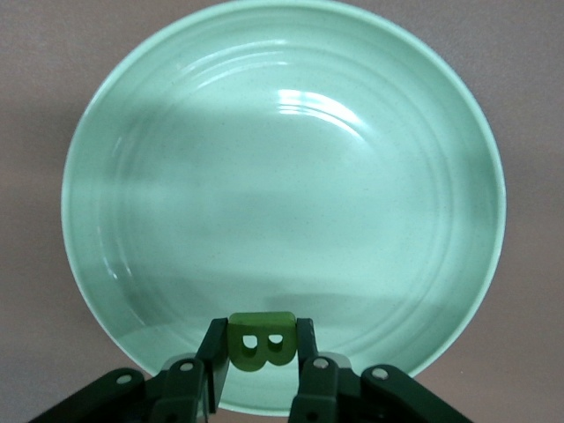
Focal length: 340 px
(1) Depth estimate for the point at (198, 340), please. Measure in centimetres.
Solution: about 18.9 cm
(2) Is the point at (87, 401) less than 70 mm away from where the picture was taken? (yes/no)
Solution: no
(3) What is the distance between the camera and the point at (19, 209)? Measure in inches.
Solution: about 7.0 in
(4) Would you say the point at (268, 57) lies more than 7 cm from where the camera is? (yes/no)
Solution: yes
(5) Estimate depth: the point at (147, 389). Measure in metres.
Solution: about 0.110 m
